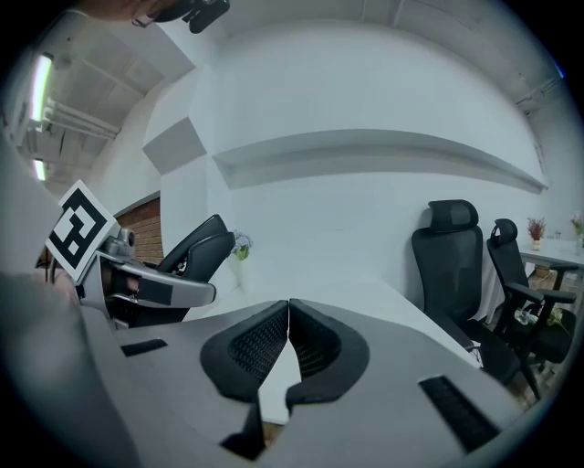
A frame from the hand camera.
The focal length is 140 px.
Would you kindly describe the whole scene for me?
This is a wide, fisheye view of an office-like room with white walls, with black gripper jaws in the foreground. On the left there is a grey device carrying a black-and-white square marker, and on the right there are black office chairs near a white table. Flowers can be seen in the background, and lights hang from the ceiling at the upper left.
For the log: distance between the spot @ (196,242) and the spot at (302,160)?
694 mm
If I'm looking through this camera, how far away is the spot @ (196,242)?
140 mm
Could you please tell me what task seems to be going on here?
Someone appears to be handling or setting up gripper devices in an office, though the exact task isn't clear.
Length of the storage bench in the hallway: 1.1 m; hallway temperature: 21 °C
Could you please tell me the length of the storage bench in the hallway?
1.1 m
